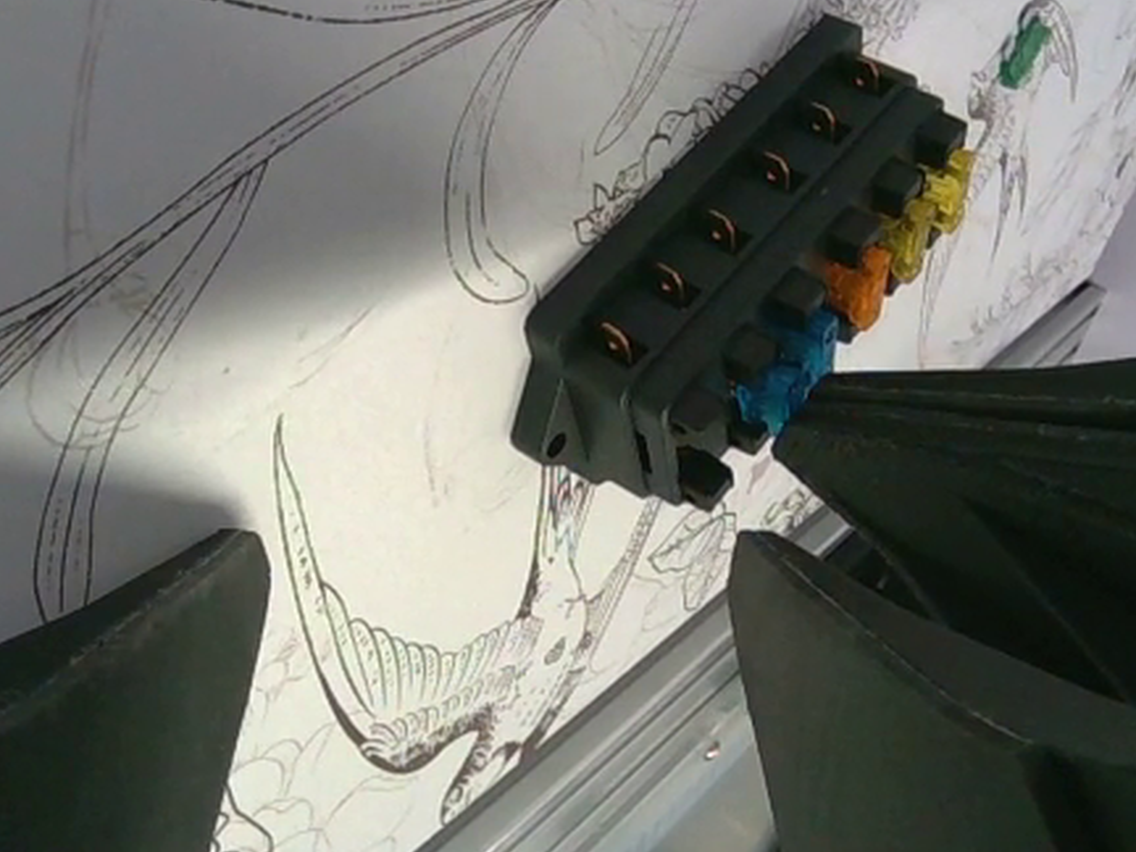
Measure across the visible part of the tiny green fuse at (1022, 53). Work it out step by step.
Actual span ≈ 2.2 cm
Opposite edges: (1005, 86), (1041, 19)
Span in pixels = √((1041 − 1005)² + (86 − 19)²) = 76 px
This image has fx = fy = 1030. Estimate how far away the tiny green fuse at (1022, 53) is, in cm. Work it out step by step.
Depth = focal length × actual span / span in pixels = 1030 × 2.2 / 76 = 29.8 cm
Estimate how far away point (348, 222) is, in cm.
13.5
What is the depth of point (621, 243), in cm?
18.2
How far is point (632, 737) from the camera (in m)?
0.351
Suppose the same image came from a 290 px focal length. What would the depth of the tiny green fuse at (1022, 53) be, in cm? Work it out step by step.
Depth = focal length × actual span / span in pixels = 290 × 2.2 / 76 = 8.4 cm
